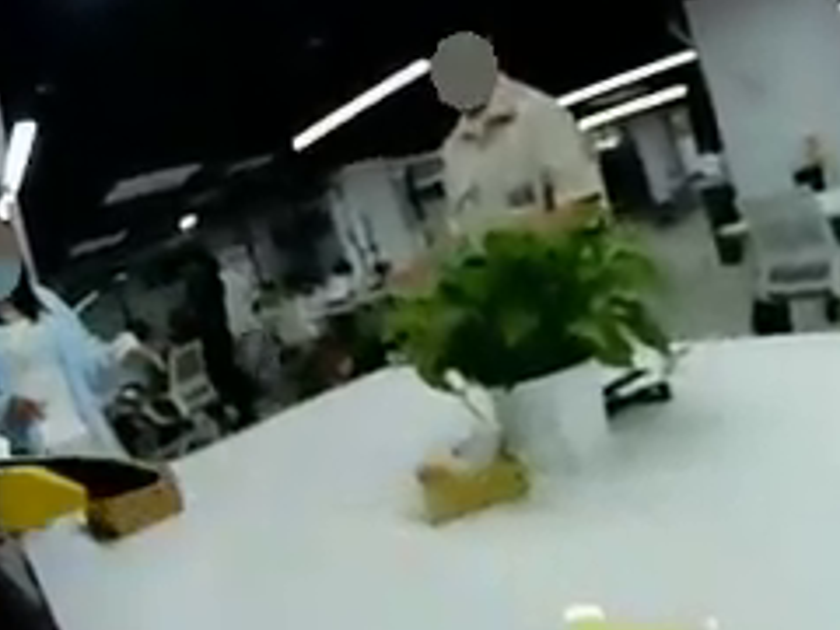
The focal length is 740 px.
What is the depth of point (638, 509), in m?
0.78
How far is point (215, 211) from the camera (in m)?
5.64
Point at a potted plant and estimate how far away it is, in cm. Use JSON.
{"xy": [530, 313], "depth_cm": 88.1}
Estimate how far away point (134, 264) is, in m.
5.49
